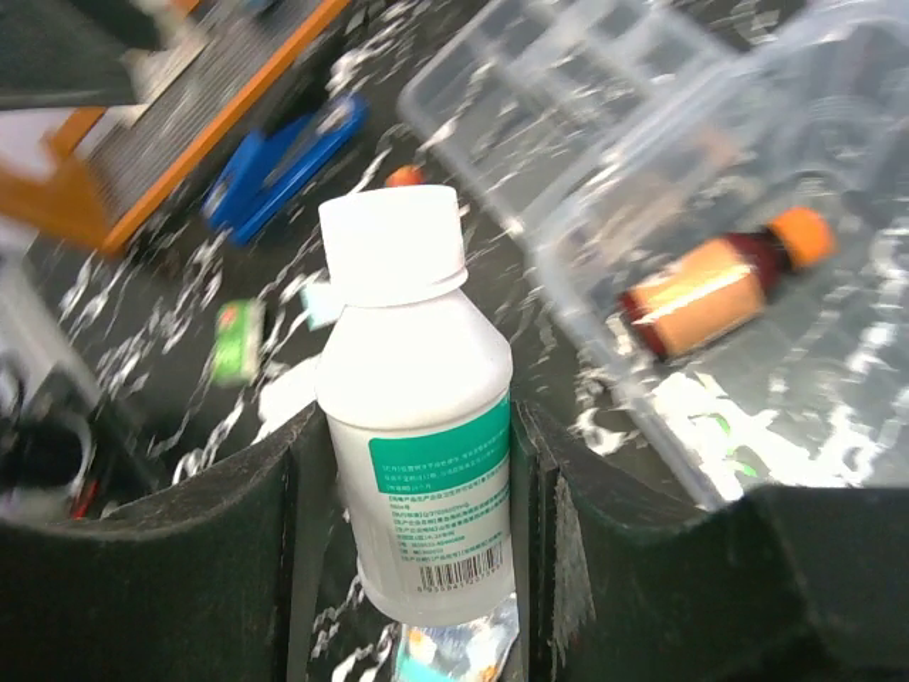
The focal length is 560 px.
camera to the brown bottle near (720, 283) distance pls Depth: 26.9 cm.
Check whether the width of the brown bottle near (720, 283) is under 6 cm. Yes.
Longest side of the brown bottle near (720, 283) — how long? It comes to about 10.2 cm.
